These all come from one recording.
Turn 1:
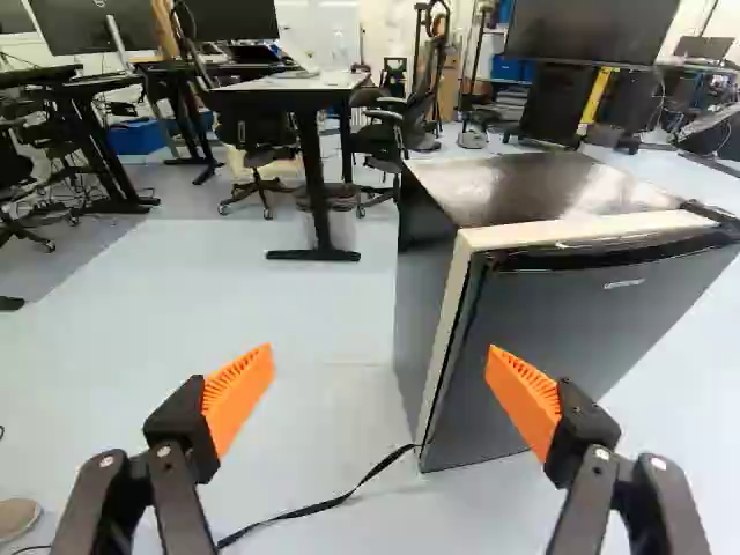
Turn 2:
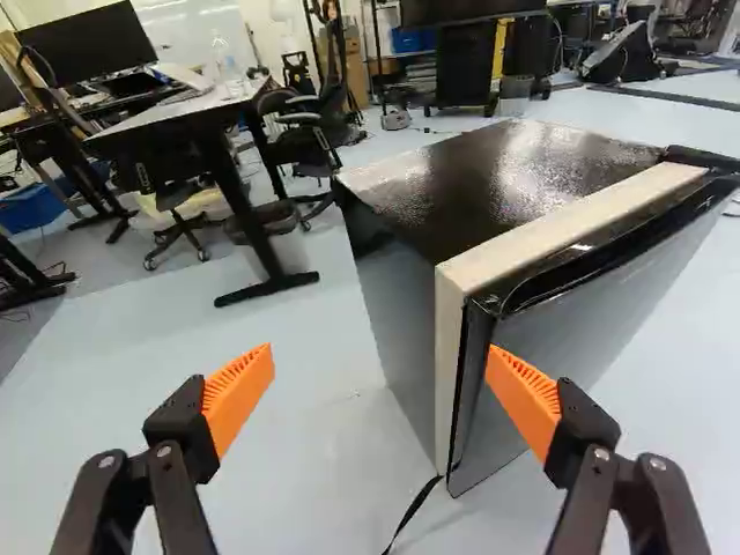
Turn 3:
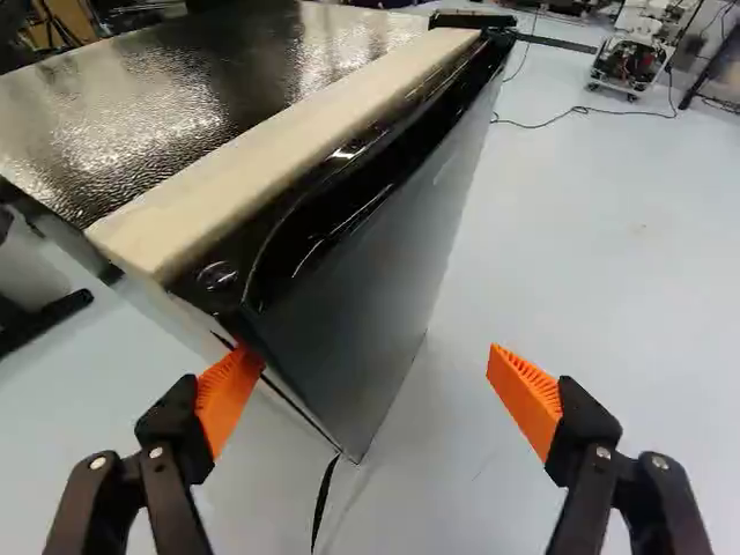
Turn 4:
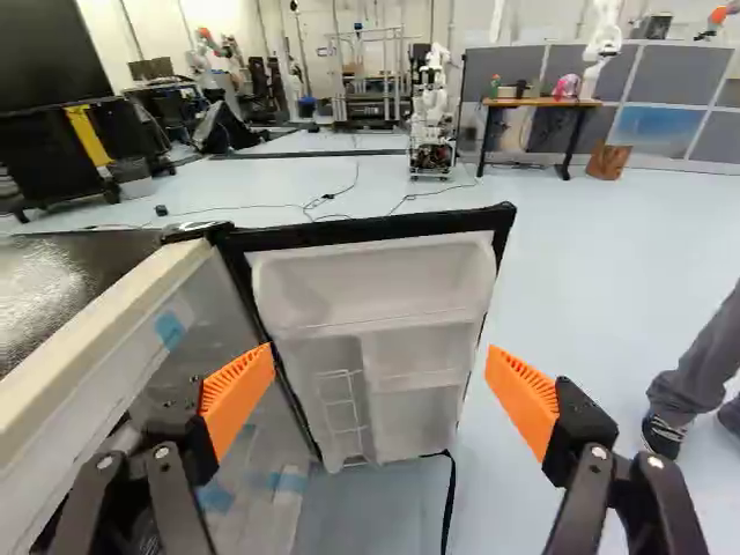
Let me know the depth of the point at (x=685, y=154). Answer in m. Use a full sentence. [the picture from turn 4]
The camera sees the point at (x=685, y=154) at a depth of 2.83 m.

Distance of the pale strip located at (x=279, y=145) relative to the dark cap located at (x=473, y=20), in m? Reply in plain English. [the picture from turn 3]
Straight-line distance, the dark cap located at (x=473, y=20) to the pale strip located at (x=279, y=145): 0.33 m.

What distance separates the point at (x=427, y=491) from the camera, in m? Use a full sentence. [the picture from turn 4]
The point at (x=427, y=491) lies at roughly 0.81 m from the camera.

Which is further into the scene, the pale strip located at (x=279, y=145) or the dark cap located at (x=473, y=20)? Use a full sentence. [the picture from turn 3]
Between the dark cap located at (x=473, y=20) and the pale strip located at (x=279, y=145), the one that lies farther from the camera is the dark cap.

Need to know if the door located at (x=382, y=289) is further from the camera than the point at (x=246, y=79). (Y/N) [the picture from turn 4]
N.

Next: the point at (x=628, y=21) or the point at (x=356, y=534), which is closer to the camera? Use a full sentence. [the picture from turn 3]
Comparing the point at (x=628, y=21) with the point at (x=356, y=534), the nearer to the camera is the point at (x=356, y=534).

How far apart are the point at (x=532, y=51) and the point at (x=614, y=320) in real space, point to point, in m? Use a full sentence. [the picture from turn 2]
Between the point at (x=532, y=51) and the point at (x=614, y=320), the distance is 4.57 m.

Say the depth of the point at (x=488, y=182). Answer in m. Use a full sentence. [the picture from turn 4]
The depth of the point at (x=488, y=182) is 2.96 m.

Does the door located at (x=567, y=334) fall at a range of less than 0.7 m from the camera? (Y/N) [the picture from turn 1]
Y.

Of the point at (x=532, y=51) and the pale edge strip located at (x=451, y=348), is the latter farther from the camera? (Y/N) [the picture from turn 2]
N.

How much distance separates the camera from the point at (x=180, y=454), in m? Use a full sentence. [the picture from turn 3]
From the look of it, the point at (x=180, y=454) is 0.10 m from the camera.

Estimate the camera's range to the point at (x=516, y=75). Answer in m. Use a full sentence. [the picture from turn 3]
Relative to the camera, the point at (x=516, y=75) sits at a depth of 2.51 m.

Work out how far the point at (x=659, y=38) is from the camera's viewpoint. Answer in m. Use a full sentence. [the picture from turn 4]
The point at (x=659, y=38) lies at roughly 2.47 m from the camera.

